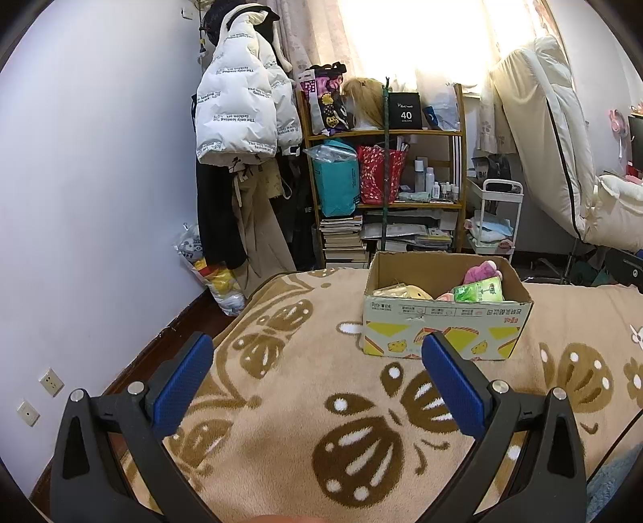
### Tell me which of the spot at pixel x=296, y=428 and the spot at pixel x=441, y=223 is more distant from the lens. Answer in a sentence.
The spot at pixel x=441, y=223, it's more distant.

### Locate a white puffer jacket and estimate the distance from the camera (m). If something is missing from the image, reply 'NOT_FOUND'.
x=241, y=117, 0.666 m

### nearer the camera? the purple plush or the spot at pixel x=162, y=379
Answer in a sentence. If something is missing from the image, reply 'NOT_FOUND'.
The nearer one is the spot at pixel x=162, y=379.

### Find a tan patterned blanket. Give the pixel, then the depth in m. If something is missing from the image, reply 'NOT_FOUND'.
x=306, y=386, 0.318 m

